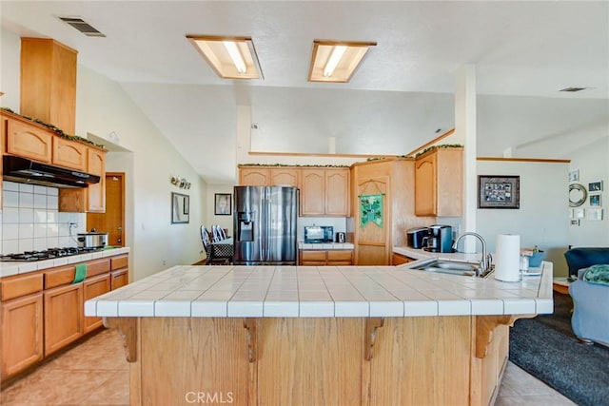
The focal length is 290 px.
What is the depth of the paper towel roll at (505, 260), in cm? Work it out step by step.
Opposite edges: (507, 234), (507, 282)
Real size ≈ 26.6 cm
Size in pixels = 282 - 234 = 48 px
Depth = focal length · real size / size in pixels = 290 · 26.6 / 48 = 160.7 cm
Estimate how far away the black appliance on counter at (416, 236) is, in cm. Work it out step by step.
Opposite edges: (406, 235), (429, 235)
Real size ≈ 27.5 cm
Size in pixels = 429 - 406 = 23 px
Depth = focal length · real size / size in pixels = 290 · 27.5 / 23 = 346.7 cm
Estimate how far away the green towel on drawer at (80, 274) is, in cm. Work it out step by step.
Opposite edges: (82, 263), (78, 283)
Real size ≈ 18.8 cm
Size in pixels = √((82 - 78)² + (283 - 263)²) = 20 px
Depth = focal length · real size / size in pixels = 290 · 18.8 / 20 = 272.6 cm
